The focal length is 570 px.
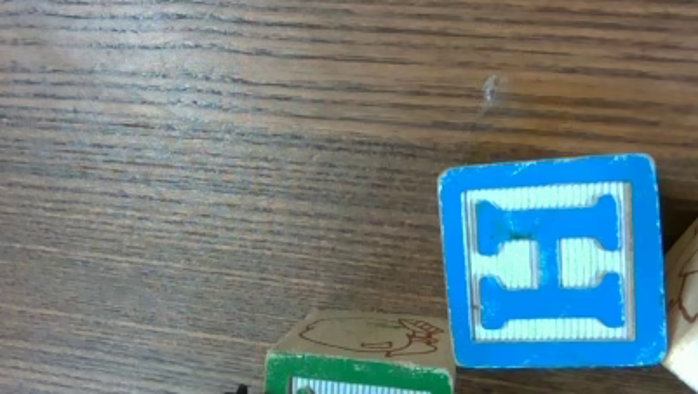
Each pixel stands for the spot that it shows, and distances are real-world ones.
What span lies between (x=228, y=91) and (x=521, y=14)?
61 millimetres

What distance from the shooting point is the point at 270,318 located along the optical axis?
0.12 metres

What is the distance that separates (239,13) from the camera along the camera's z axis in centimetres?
11.9

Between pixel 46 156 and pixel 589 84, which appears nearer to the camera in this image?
pixel 589 84

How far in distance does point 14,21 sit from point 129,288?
66 mm

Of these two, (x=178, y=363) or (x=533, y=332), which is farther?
(x=178, y=363)

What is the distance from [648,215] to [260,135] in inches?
2.97

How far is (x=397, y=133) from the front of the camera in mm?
114

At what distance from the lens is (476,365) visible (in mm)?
82

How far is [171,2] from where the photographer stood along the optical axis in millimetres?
122

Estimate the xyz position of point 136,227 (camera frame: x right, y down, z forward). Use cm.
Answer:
(-4.7, 0.7, 12.7)

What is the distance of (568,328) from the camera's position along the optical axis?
8.0cm

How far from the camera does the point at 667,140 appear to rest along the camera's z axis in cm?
10.3

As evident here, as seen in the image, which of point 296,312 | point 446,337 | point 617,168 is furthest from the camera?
point 296,312

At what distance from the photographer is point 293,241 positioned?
119mm

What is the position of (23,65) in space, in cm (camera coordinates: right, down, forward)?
(-7.5, -3.0, 13.1)

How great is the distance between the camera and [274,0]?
118mm

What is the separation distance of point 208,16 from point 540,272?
86mm

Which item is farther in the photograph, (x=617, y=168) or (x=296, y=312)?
(x=296, y=312)

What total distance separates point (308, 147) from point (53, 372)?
82mm

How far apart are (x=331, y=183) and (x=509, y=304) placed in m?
0.05

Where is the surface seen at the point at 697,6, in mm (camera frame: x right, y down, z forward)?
(63, -34, 101)

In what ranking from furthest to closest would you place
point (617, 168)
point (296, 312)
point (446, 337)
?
point (296, 312), point (446, 337), point (617, 168)
